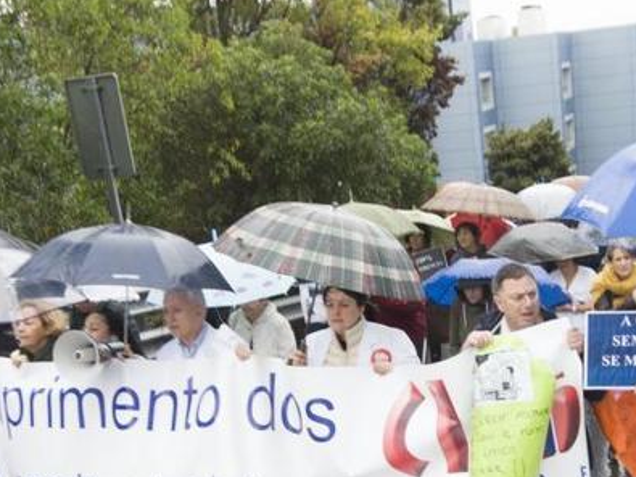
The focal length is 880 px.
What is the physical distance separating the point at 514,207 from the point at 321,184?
9.82m

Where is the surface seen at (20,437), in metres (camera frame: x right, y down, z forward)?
(-1.46, 0.99, 4.61)

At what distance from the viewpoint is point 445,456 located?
3840 mm

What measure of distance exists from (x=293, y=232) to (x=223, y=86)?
13.5m

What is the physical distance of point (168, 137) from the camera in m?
18.4

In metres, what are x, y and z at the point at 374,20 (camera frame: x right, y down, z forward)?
(1.62, -6.09, 24.88)

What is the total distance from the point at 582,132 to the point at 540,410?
50.8 meters

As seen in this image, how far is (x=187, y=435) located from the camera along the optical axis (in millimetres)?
4227

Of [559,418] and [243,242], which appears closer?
[559,418]

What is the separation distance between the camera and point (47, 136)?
388 inches

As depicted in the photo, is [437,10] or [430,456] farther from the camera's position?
[437,10]

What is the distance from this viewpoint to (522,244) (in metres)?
6.10

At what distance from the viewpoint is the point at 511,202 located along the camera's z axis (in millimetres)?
8976

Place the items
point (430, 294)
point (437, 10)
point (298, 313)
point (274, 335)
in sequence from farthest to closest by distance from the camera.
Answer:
1. point (437, 10)
2. point (298, 313)
3. point (430, 294)
4. point (274, 335)

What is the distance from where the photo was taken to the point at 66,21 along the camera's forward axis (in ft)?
35.4

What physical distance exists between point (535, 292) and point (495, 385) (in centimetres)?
58

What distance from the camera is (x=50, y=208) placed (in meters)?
10.4

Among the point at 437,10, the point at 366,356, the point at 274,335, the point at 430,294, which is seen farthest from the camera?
the point at 437,10

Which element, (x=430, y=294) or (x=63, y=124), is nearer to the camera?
(x=430, y=294)

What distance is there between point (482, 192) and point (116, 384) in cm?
541

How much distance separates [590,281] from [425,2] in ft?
85.0

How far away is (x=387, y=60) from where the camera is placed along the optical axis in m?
25.9

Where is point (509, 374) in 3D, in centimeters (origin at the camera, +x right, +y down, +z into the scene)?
(82, 58, 370)
